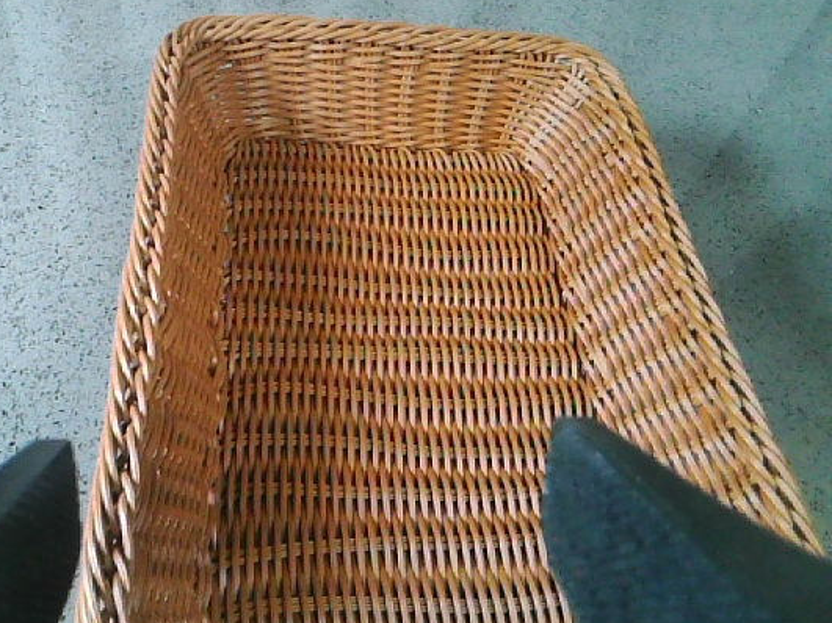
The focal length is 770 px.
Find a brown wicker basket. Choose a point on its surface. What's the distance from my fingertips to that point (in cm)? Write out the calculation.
Where the fingertips would meet: at (328, 504), depth ≈ 11.6 cm
Brown wicker basket: at (412, 252), depth ≈ 38.9 cm
Ahead = object depth - fingertip depth = 38.9 - 11.6 = 27.3 cm
Right of the fingertips ≈ 4.2 cm
Down from the fingertips ≈ -4.9 cm
Total distance = √(ahead² + right² + down²) = √(27.3² + 4.2² + (-4.9)²) = 28.1 cm
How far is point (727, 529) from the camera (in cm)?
8.1
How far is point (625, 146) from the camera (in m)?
0.377
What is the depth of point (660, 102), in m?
0.507
